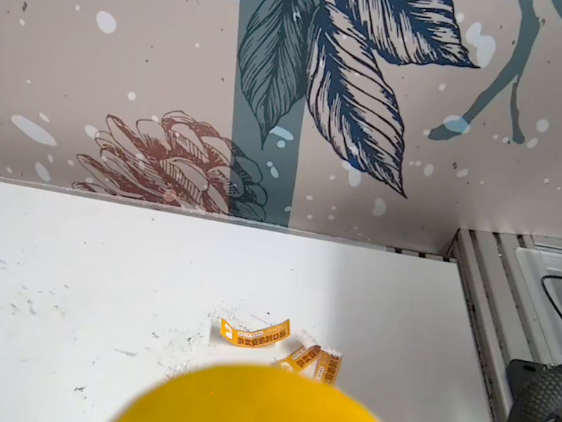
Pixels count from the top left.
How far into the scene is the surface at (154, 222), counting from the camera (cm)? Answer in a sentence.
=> From where the picture was taken, the surface at (154, 222) is about 62.0 centimeters away.
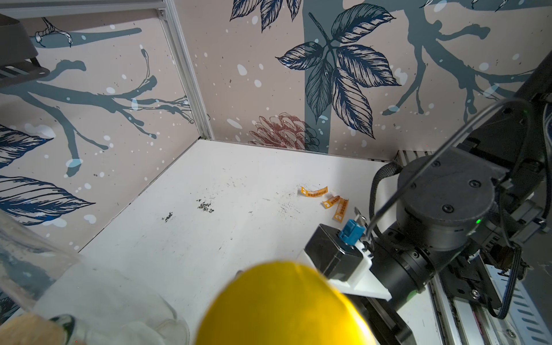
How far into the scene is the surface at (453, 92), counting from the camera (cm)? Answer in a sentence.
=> From where the picture was taken, the surface at (453, 92) is about 48.5 centimeters away.
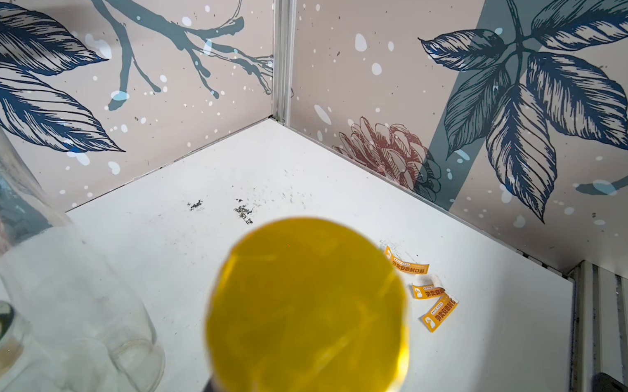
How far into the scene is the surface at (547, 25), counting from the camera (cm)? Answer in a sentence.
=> From where the picture was taken, the surface at (547, 25) is about 39.9 centimeters away.
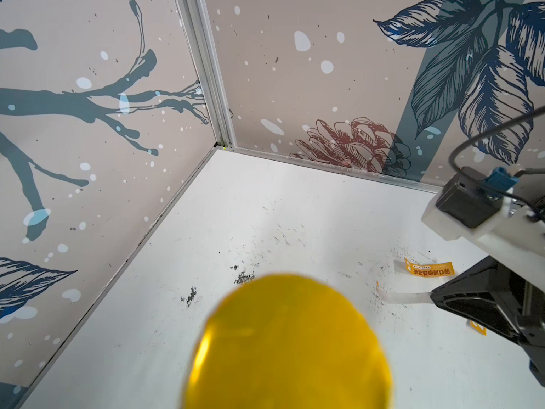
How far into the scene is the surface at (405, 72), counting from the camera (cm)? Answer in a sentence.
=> From where the picture was taken, the surface at (405, 72) is about 39.6 centimeters away.
